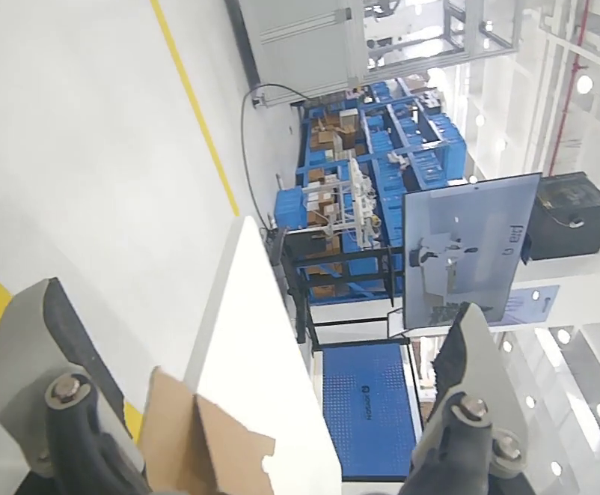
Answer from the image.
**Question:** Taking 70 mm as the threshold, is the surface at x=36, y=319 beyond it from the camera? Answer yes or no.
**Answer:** Yes.

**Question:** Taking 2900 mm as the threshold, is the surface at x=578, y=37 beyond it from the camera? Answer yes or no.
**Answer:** Yes.

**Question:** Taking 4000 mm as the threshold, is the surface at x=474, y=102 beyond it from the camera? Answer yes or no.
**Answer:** Yes.

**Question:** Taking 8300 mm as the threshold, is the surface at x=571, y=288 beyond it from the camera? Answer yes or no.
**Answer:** No.

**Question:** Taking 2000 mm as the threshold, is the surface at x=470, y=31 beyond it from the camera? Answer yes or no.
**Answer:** Yes.

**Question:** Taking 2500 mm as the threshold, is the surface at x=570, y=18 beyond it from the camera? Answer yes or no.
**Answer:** Yes.

